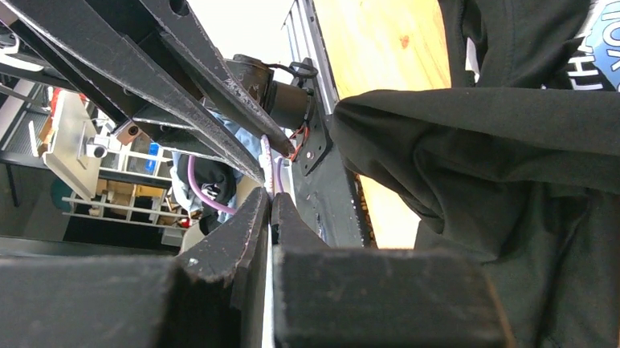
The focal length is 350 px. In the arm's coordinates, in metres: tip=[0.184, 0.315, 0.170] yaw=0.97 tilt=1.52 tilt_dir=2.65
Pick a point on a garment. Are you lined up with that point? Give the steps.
Garment: at (498, 153)
Spot straight below the gripper: (446, 231)
Error right in the picture ≈ 0.034 m
Error up in the picture ≈ 0.034 m
Picture right, in the arm's axes = (cos(yaw), sin(yaw)) = (cos(0.97), sin(0.97)) = (0.565, 0.825)
Picture up, in the arm's axes = (-sin(yaw), cos(yaw)) = (-0.825, 0.565)
Move = error right · picture right + error up · picture up = 0.034 · (0.565, 0.825) + 0.034 · (-0.825, 0.565) = (-0.009, 0.047) m
New position = tip + move = (0.184, 0.315) + (-0.009, 0.047) = (0.175, 0.362) m
Length of the move = √((-0.009)² + 0.047²) = 0.048 m
Lined up (within 0.02 m)? 0.048 ≥ 0.02, so no
